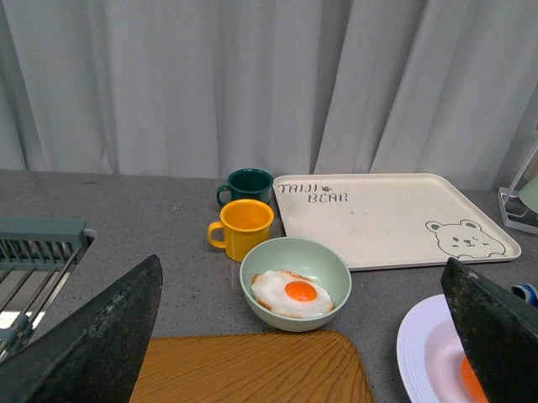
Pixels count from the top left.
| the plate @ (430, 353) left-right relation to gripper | Right |
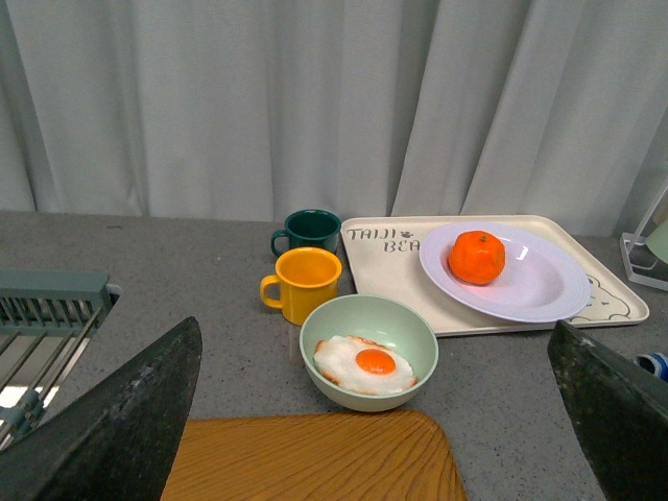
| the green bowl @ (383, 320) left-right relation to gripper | Right |
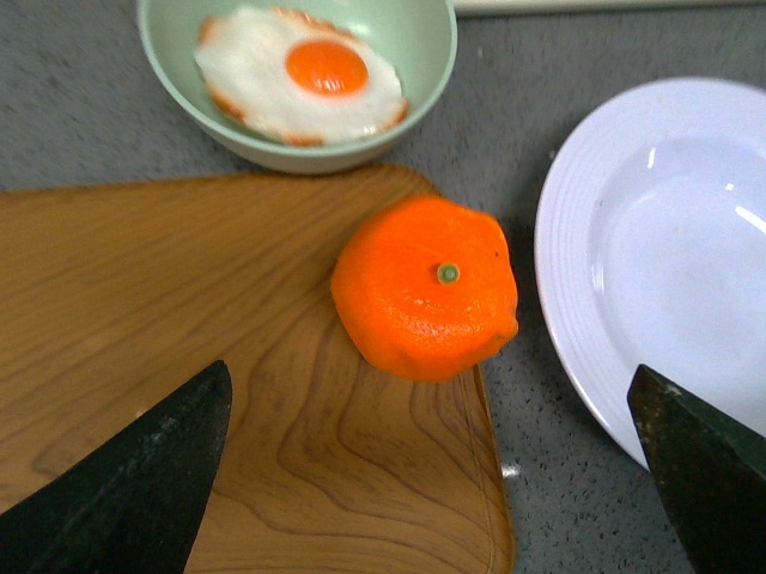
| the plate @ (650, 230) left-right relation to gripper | Right |
